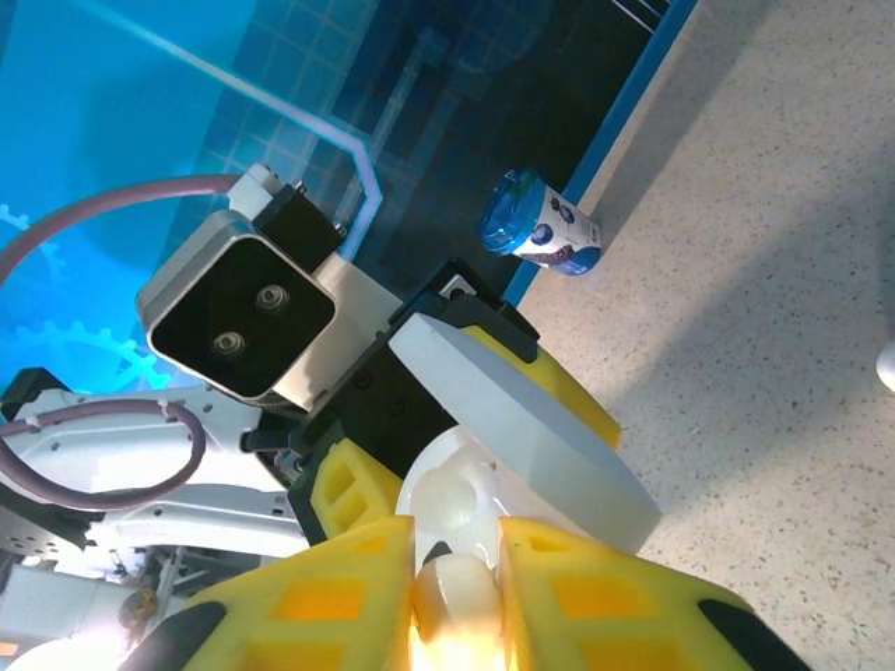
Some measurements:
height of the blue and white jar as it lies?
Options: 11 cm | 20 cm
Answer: 11 cm
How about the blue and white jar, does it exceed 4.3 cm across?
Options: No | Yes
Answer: Yes
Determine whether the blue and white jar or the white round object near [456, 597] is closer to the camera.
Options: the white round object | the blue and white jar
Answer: the white round object
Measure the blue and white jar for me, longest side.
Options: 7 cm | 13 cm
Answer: 13 cm
